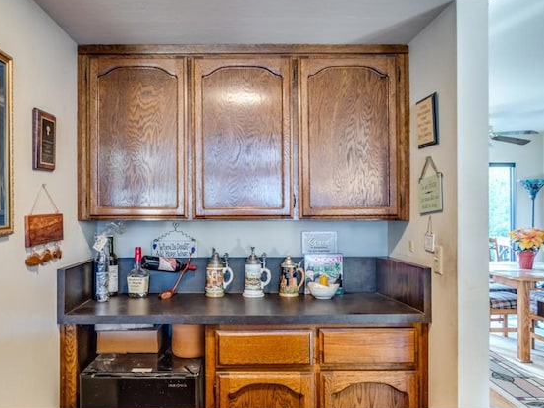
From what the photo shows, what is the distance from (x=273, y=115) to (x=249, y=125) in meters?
0.13

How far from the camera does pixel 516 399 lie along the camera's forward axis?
2.84 meters

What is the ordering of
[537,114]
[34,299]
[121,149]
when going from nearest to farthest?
[34,299]
[121,149]
[537,114]

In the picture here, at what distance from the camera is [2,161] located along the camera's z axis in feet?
4.52

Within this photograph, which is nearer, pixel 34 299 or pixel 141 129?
pixel 34 299

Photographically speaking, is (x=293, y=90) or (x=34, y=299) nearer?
(x=34, y=299)

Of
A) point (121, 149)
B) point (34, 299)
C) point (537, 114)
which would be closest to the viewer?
point (34, 299)

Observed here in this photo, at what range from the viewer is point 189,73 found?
2099 millimetres

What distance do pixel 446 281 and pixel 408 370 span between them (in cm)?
46

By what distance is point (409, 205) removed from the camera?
2091mm

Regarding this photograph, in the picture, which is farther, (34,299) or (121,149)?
(121,149)

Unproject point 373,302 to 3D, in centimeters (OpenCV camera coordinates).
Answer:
(52, 51, 210)

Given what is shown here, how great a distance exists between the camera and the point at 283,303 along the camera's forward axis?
2071 millimetres

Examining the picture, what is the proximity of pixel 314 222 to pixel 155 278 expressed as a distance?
0.98m

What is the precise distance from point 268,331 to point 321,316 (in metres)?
0.25

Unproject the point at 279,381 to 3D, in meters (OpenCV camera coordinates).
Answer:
(0.03, 0.80, 1.82)

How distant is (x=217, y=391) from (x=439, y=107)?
1.61m

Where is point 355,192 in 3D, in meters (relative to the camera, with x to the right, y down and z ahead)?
(0.44, -0.06, 2.12)

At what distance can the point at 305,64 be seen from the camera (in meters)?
2.12

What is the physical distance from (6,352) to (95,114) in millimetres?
1182

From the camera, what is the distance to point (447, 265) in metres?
1.73

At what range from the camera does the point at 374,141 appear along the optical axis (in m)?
2.12

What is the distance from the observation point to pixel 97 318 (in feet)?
5.97
